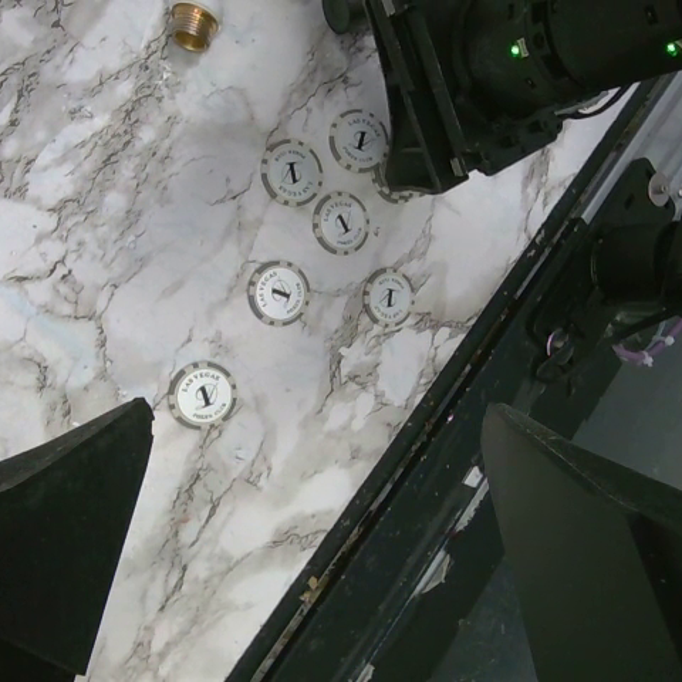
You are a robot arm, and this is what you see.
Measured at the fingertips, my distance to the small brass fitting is 0.240m.
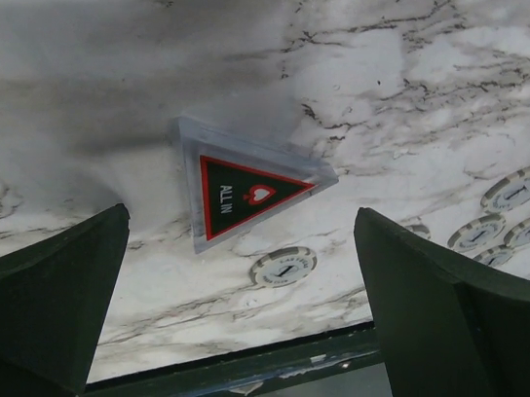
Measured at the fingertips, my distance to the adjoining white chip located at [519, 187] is 0.177m.
